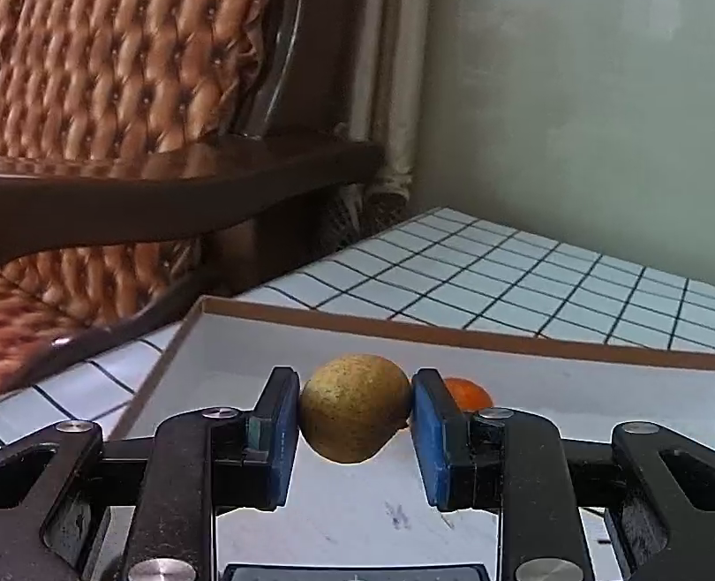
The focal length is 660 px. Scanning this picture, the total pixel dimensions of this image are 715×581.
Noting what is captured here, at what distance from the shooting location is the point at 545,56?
0.66m

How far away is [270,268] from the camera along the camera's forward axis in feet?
2.12

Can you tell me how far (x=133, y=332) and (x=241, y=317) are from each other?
24.4 centimetres

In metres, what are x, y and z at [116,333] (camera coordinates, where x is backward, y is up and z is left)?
(-0.546, -0.040, 0.208)

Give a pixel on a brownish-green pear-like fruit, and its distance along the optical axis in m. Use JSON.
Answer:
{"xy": [352, 403], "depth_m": 0.134}

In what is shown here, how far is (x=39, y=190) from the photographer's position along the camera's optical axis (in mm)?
359

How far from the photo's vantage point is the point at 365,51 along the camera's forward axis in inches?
28.01

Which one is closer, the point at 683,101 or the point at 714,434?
the point at 714,434

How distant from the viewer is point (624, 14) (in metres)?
0.60

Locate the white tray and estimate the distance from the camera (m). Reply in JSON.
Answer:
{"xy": [665, 392], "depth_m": 0.353}

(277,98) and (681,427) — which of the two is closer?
(681,427)

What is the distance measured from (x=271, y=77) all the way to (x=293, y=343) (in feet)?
1.19

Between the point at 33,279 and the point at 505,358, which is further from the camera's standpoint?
the point at 33,279

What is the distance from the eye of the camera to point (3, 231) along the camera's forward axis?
34.3 centimetres

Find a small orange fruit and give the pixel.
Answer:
(465, 396)

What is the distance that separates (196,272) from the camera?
63.3 cm

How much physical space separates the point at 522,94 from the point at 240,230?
0.34 metres

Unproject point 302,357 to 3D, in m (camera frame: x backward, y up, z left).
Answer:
(-0.356, -0.036, 0.030)

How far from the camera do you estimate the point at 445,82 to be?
28.86 inches
